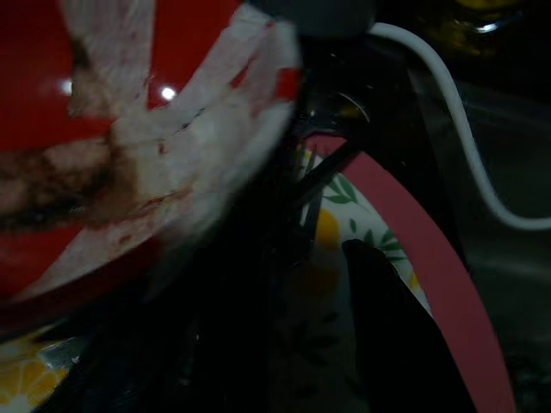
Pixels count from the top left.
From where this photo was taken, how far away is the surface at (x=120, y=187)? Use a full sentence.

Judging by eye, the surface at (x=120, y=187) is 4.8 inches from the camera.

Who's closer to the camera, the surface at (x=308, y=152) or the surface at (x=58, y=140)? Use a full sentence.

Between the surface at (x=308, y=152) and the surface at (x=58, y=140), the one closer to the camera is the surface at (x=58, y=140).

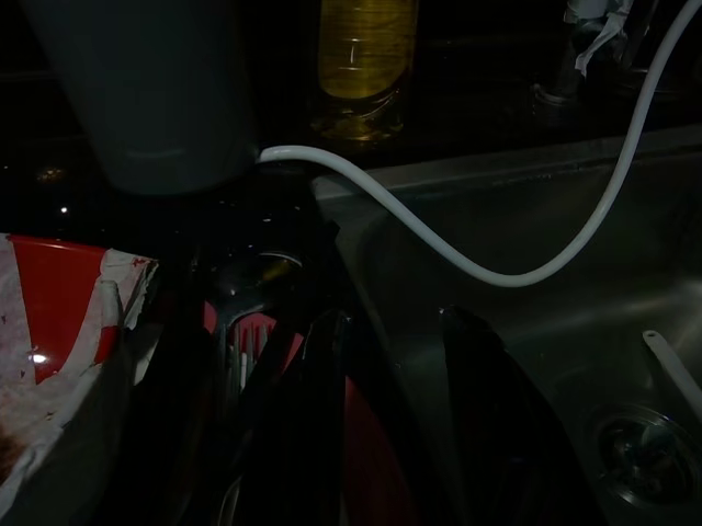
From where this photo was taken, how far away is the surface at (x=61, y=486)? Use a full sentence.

Judging by eye, the surface at (x=61, y=486) is 3.2 inches from the camera.

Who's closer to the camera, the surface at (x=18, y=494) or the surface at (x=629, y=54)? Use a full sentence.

Between the surface at (x=18, y=494) and the surface at (x=629, y=54), the one closer to the camera is the surface at (x=18, y=494).

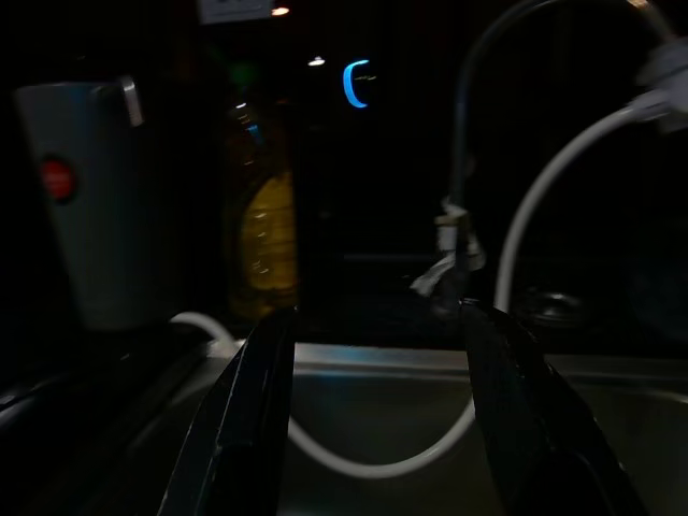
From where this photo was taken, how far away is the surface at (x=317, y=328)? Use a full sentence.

Judging by eye, the surface at (x=317, y=328) is 17.7 inches from the camera.

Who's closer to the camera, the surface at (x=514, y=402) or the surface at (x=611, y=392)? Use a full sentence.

Between the surface at (x=514, y=402) and the surface at (x=611, y=392), the one closer to the camera is the surface at (x=514, y=402).

